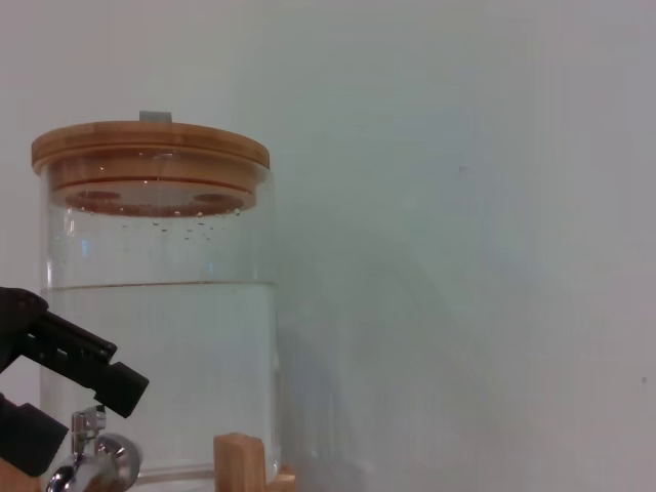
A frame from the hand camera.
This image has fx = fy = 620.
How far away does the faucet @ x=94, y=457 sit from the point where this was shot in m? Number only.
0.323
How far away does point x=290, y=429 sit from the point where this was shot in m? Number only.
0.522
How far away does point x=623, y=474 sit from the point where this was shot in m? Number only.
0.387
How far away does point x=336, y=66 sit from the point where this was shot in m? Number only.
0.519
